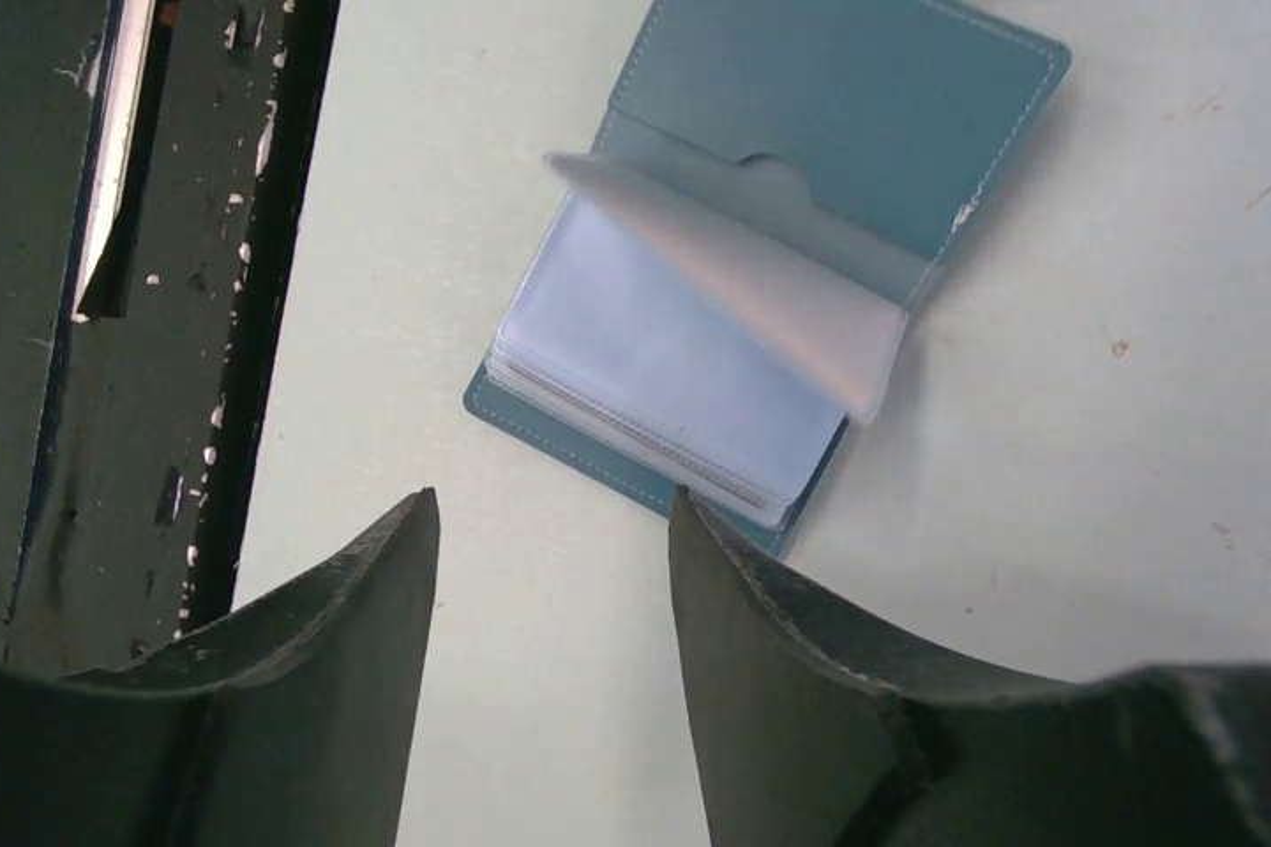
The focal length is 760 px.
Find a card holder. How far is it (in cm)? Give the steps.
Position in the image: (819, 119)
Edge pixels: (598, 134), (909, 310)
Span in pixels = √((909 − 598)² + (310 − 134)²) = 357 px
Actual span ≈ 10.0 cm
Distance from the camera = focal length × actual span ÷ span in pixels = 760 × 10.0 ÷ 357 = 21.3 cm
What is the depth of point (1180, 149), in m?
0.21
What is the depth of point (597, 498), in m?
0.23
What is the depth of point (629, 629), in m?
0.23
